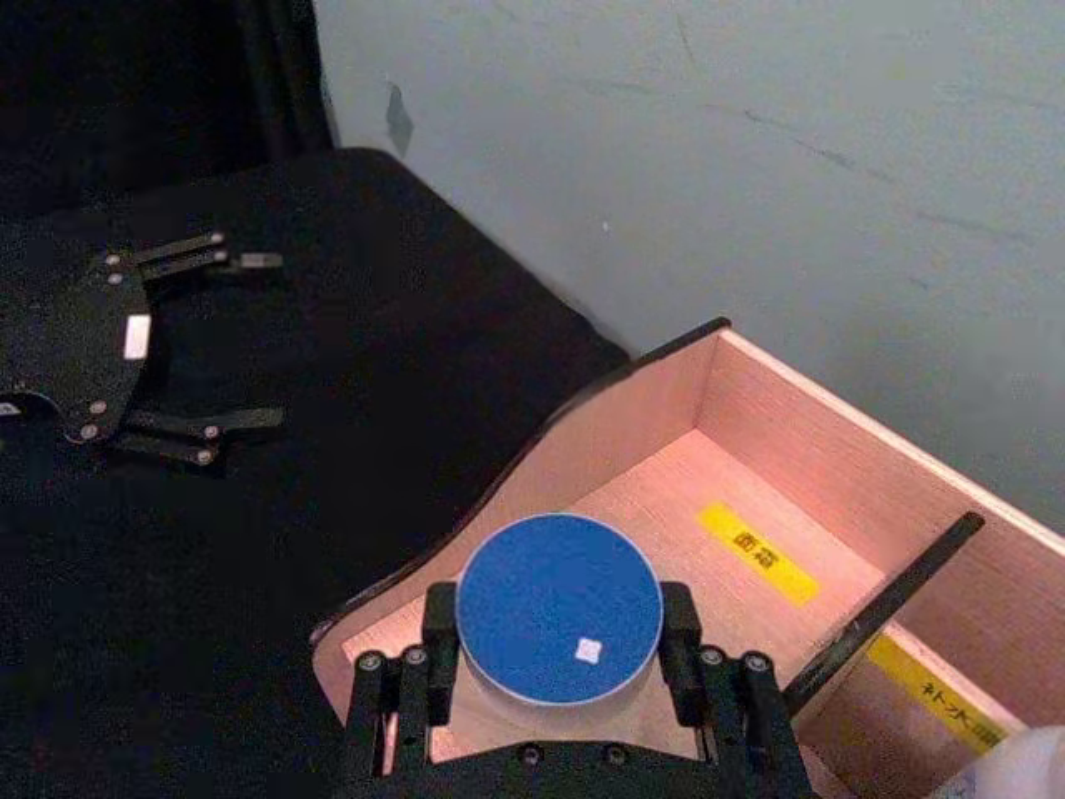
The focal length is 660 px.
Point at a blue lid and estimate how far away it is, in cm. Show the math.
Pixel: (559, 598)
Edge pixels: (456, 609), (661, 609)
Apparent size = 661 - 456 = 205 px
Actual size: about 4.6 cm
Depth = focal length * actual size / apparent size = 660 * 4.6 / 205 = 14.8 cm
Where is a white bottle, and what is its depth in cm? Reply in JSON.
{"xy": [1022, 766], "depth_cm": 12.1}
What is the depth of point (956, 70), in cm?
22.7
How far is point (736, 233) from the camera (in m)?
0.344
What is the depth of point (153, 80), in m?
0.721
